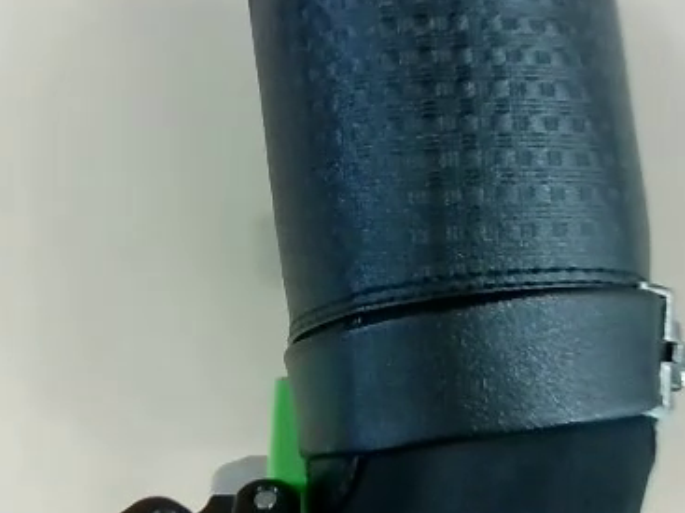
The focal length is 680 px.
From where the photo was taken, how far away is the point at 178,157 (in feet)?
0.806

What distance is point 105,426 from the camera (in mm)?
297

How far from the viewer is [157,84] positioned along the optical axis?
0.773 feet

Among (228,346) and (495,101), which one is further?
(228,346)

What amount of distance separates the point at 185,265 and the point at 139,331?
0.127 ft

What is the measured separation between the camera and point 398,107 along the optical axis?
91 mm

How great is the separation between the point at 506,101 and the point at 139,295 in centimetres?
21.2

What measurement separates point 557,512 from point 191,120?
0.640 ft

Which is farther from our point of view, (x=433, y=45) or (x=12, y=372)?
(x=12, y=372)

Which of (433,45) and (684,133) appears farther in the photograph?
(684,133)

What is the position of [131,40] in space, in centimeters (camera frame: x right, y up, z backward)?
(-7.6, 7.8, -23.0)

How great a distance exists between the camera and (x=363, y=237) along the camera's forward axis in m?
0.093

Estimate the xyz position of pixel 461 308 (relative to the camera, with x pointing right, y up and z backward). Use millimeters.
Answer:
(15, -7, -87)

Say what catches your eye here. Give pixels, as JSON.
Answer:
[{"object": "small metal buckle", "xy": [671, 357]}]

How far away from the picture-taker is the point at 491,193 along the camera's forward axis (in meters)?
0.088

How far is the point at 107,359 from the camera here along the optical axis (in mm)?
282

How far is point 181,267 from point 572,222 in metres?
0.199

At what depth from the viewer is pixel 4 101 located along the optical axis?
0.240 metres
